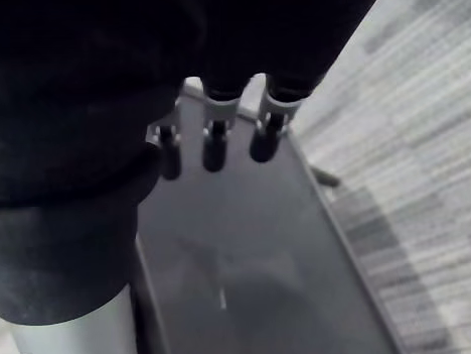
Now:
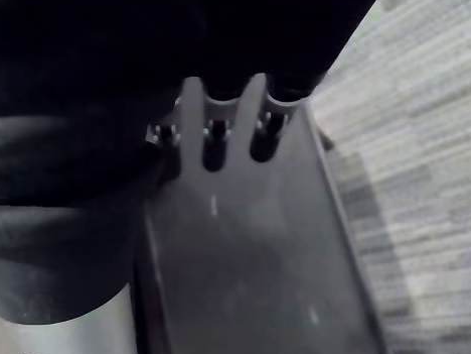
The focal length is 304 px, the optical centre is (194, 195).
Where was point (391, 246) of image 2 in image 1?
[417, 276]
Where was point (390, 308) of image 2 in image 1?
[428, 340]
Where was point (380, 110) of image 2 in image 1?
[381, 144]
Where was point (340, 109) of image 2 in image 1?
[342, 146]
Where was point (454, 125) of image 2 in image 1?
[456, 151]
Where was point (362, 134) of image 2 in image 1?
[367, 168]
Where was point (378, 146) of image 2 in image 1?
[385, 178]
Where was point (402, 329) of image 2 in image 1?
out of view
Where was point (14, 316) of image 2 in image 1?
on the gripper
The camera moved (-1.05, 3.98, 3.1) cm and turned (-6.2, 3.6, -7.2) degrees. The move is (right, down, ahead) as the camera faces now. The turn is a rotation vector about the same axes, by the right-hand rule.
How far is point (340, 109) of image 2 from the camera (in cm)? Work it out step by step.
Same point in image 1: (342, 146)
Lens distortion: small
Corrected for the turn = (342, 146) rotated by (6.2, -3.6, 7.2) degrees = (329, 131)
Shift in y = 131 − 109 = 22 px
Pixels from centre = 131 − 195 = -64 px
Depth = (focal length × move down − pixels from centre × move ahead) ÷ shift = (304 × 3.98 − (-64) × 3.1) ÷ 22 = (1209.92 − (-198.4)) ÷ 22 = 1408.32 ÷ 22 = 64.0 cm
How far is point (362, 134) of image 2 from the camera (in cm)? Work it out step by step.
Same point in image 1: (367, 168)
Lens distortion: small
Corrected for the turn = (367, 168) rotated by (6.2, -3.6, 7.2) degrees = (348, 156)
Shift in y = 156 − 134 = 22 px
Pixels from centre = 156 − 195 = -39 px
Depth = (focal length × move down − pixels from centre × move ahead) ÷ shift = (304 × 3.98 − (-39) × 3.1) ÷ 22 = (1209.92 − (-120.9)) ÷ 22 = 1330.82 ÷ 22 = 60.5 cm
